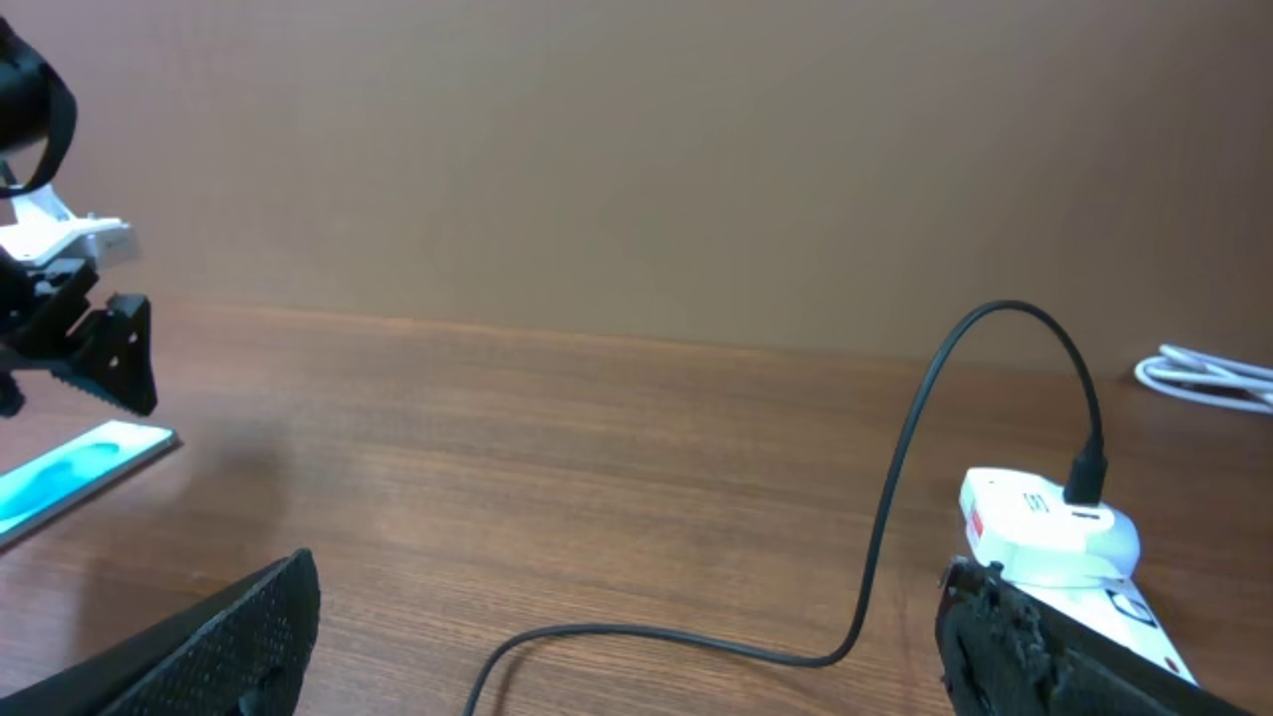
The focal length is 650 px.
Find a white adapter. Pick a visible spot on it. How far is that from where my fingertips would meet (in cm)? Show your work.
Where the fingertips would meet: pixel (628, 593), depth ≈ 9.5 cm
White adapter: pixel (1063, 545), depth ≈ 29.9 cm
Ahead = object depth − fingertip depth = 29.9 − 9.5 = 20.4 cm
Right of the fingertips ≈ 20.3 cm
Down from the fingertips ≈ 5.4 cm
Straight-line distance = √(ahead² + right² + down²) = √(20.4² + 20.3² + 5.4²) = 29.3 cm
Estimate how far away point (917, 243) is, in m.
0.555
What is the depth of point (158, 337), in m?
0.651
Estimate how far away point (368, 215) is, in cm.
65.5
